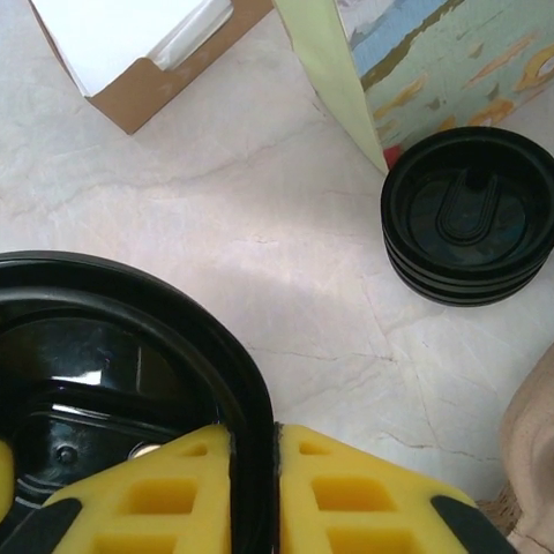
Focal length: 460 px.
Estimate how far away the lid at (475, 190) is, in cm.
24.9
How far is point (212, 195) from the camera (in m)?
0.38
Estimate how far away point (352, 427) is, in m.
0.29
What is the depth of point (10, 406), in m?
0.10
